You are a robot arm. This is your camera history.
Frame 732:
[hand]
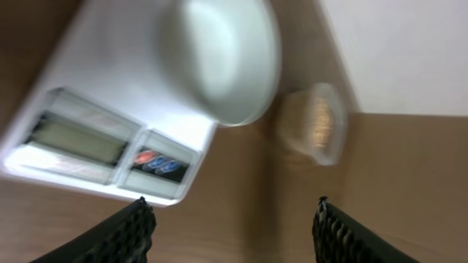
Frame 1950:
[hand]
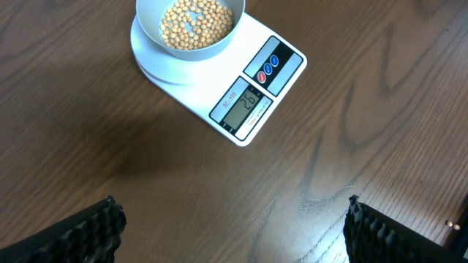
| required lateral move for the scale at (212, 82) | Left |
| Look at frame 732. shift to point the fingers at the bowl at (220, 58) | 16 mm to the left / 32 mm up |
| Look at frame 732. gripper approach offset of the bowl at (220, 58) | 180 mm |
